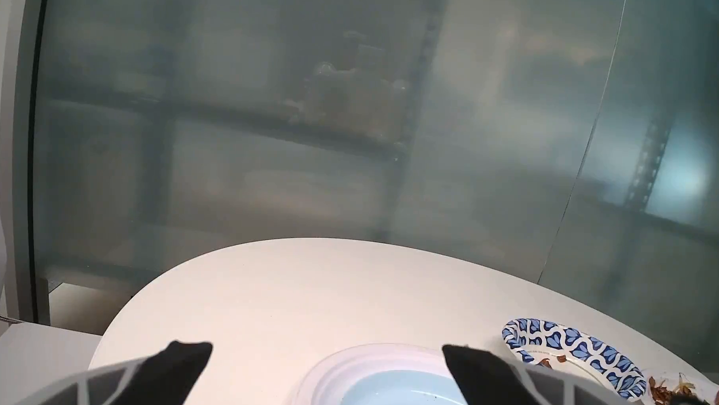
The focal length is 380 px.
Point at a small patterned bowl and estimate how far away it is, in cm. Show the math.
Position in the image: (600, 360)
Edge pixels: (503, 328), (646, 380)
Apparent span = sqrt((646 - 503)^2 + (380 - 328)^2) = 152 px
Actual span ≈ 18.1 cm
Depth = focal length * actual span / apparent span = 380 * 18.1 / 152 = 45.3 cm
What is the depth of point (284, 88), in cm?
84.5
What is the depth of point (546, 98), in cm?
87.6
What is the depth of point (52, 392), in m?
0.07
